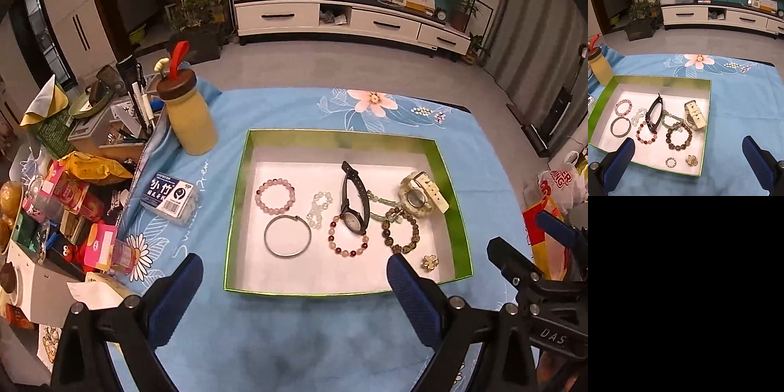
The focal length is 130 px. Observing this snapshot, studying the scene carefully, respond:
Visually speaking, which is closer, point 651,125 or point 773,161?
point 773,161

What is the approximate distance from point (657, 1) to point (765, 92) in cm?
190.9

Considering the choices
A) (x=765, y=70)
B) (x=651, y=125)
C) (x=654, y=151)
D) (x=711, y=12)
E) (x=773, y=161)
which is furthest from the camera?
(x=711, y=12)

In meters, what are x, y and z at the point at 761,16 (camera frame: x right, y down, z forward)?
(1.000, -1.112, 1.258)

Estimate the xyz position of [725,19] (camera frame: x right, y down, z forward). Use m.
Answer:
(0.515, -1.055, 1.449)

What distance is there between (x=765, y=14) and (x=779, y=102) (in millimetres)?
1643

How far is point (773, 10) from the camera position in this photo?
1273 millimetres

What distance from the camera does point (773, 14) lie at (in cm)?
122.5

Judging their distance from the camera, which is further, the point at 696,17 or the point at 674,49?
the point at 696,17

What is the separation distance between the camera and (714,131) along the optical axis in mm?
288

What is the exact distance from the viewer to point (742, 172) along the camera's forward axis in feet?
0.726

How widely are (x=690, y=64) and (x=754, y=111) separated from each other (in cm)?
26.2

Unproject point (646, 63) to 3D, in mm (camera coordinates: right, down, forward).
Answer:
(-152, -132, 465)

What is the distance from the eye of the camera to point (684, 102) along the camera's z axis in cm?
34.1

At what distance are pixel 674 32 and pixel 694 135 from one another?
165.4 cm

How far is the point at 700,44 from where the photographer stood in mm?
1383

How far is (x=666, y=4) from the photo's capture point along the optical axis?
1350mm

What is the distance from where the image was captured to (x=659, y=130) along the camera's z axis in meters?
0.297

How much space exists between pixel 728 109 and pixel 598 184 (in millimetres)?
318

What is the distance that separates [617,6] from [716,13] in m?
2.506

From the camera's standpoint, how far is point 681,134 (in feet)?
0.943

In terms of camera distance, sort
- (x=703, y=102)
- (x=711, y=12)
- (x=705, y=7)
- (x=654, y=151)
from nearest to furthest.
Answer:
(x=654, y=151), (x=703, y=102), (x=705, y=7), (x=711, y=12)

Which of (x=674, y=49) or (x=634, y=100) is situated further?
(x=674, y=49)
